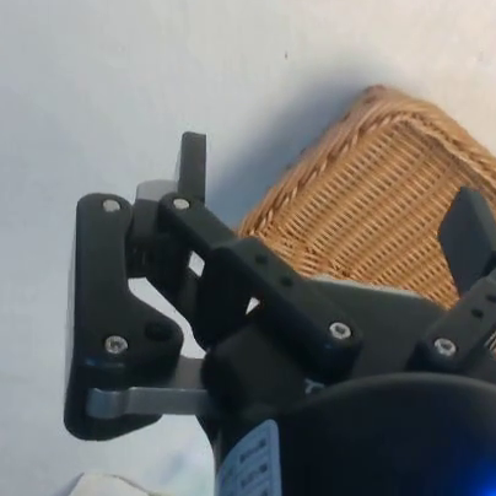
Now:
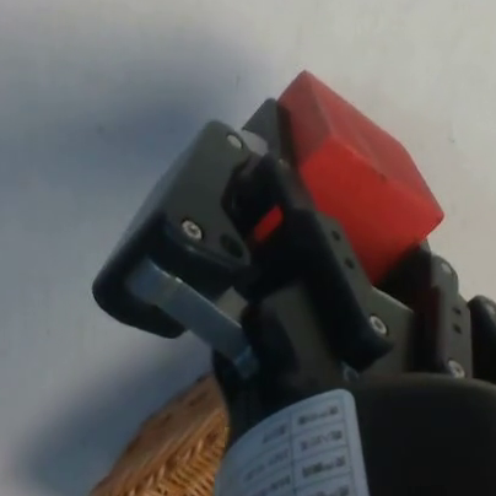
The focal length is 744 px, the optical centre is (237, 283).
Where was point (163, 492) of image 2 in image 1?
[288, 244]
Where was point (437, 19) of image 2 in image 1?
out of view
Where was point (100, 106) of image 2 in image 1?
out of view
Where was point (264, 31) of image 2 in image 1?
out of view
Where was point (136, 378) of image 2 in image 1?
[254, 153]
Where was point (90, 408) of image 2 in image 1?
[224, 179]
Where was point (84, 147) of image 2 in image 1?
out of view
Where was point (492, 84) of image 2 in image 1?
out of view
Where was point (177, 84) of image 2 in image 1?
out of view
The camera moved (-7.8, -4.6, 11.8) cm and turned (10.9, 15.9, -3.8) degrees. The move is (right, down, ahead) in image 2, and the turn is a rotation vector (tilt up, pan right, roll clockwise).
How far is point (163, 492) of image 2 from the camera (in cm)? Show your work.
Same point in image 1: (288, 244)
Lens distortion: small
With the camera's turn undone = (288, 244) rotated by (-10.9, -15.9, 3.8) degrees = (76, 384)
Disparity in y = 384 - 492 = -108 px
Pixels from centre = 384 - 283 = 101 px
Depth = (focal length · move down - pixels from centre · move ahead) / disparity = (744 · (-4.6) - 101 · 11.8) / (-108) = (-3422.4 - 1191.8) / (-108) = -4614.2 / (-108) = 42.7 cm
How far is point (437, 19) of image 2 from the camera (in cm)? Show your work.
Same point in image 1: out of view, so can't triangulate
Estimated depth ≈ 31.6 cm
